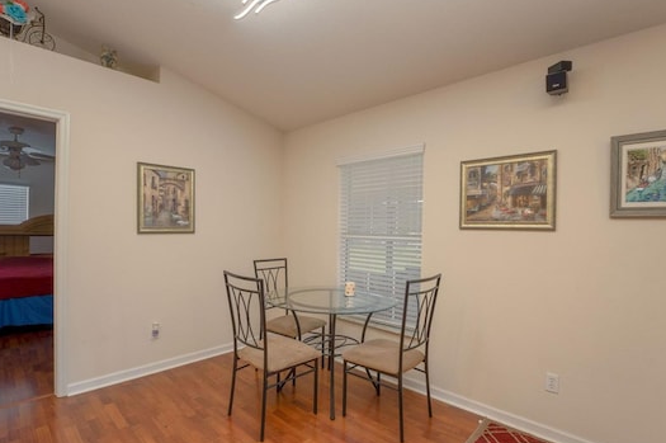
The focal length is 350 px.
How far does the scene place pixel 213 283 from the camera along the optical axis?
3.53 meters

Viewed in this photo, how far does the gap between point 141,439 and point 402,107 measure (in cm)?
306

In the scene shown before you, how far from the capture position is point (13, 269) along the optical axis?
4.12 m

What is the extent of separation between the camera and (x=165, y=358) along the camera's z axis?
3157mm

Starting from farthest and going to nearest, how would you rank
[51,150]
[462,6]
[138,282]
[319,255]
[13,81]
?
1. [51,150]
2. [319,255]
3. [138,282]
4. [13,81]
5. [462,6]

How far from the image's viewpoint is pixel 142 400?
256 centimetres

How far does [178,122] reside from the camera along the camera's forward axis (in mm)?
3256

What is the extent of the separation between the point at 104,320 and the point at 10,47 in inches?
82.0

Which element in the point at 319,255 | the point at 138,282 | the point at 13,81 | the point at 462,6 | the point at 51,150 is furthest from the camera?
the point at 51,150

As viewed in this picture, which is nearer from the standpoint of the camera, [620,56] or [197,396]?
[620,56]

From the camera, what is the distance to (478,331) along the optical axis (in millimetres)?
2530

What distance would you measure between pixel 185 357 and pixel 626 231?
11.6ft

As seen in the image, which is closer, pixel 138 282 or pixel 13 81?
pixel 13 81

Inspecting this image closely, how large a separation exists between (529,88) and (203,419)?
123 inches

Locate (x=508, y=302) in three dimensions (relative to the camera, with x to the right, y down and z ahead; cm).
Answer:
(120, 56, 240)

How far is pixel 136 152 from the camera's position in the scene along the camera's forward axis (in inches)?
118

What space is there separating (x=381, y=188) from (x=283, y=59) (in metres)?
1.36

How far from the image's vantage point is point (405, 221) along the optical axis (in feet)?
10.00

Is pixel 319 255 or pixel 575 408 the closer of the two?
pixel 575 408

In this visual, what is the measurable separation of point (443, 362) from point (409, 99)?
2.15 meters

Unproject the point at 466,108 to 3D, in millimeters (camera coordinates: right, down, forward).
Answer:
(988, -837, 2647)

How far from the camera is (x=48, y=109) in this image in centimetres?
252

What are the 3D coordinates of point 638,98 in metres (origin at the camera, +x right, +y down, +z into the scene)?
(1.67, -0.67, 1.97)
